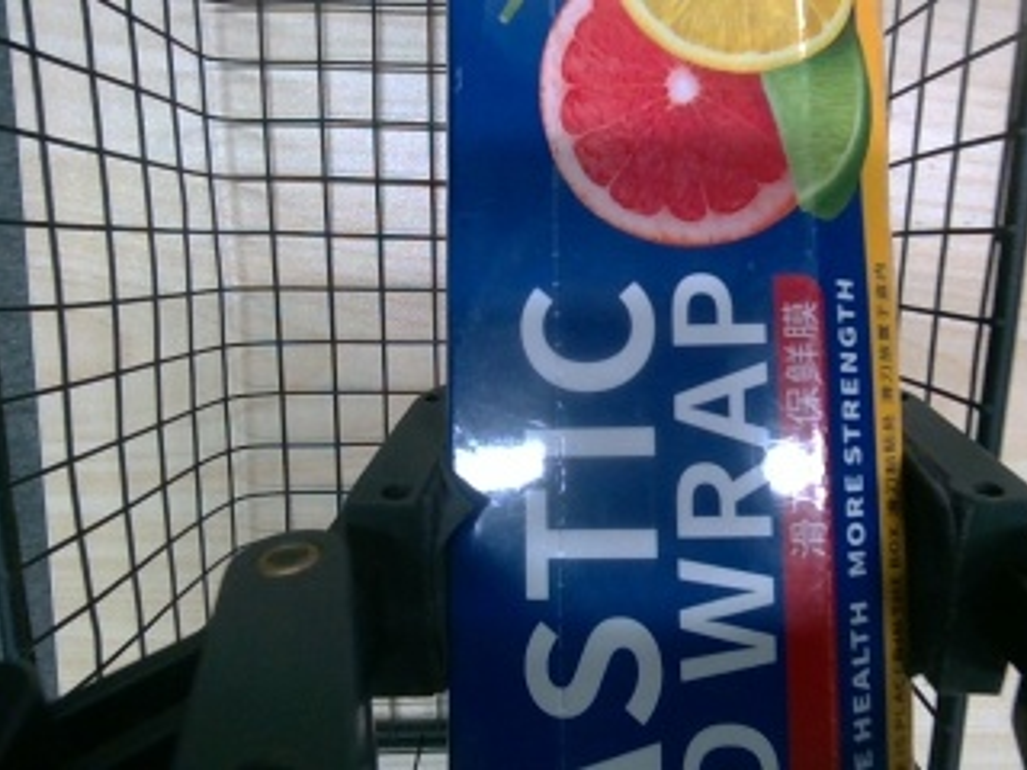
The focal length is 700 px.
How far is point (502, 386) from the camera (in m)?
0.073
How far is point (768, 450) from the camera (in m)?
0.071
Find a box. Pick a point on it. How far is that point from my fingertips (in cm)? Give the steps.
Where the fingertips would meet: at (653, 431), depth ≈ 11.4 cm
Box: at (672, 303), depth ≈ 7.2 cm
Ahead = object depth − fingertip depth = 7.2 − 11.4 = -4.2 cm
Right of the fingertips ≈ -0.2 cm
Down from the fingertips ≈ -1.6 cm
Total distance = √(ahead² + right² + down²) = √((-4.2)² + (-0.2)² + (-1.6)²) = 4.5 cm
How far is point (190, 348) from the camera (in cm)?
15.5
